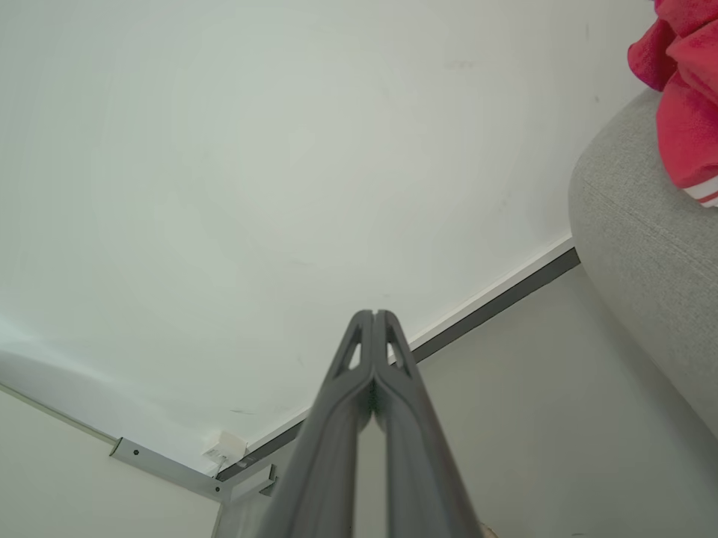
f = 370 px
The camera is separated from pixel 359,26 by 47 centimeters.
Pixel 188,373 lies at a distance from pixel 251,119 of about 58 centimeters.
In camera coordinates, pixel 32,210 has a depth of 62 centimeters.
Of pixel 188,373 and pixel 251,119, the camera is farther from pixel 188,373.
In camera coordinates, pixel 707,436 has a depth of 36 centimeters.
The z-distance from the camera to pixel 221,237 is 64 centimeters.
